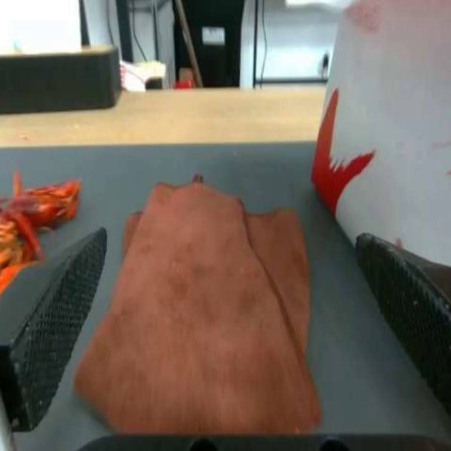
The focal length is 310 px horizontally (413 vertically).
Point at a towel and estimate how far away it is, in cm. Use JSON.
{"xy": [210, 300], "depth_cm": 21.6}
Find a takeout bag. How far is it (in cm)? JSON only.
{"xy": [422, 144], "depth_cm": 18.7}
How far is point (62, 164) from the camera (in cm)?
42.4
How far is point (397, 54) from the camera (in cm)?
20.3
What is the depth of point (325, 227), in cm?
30.9
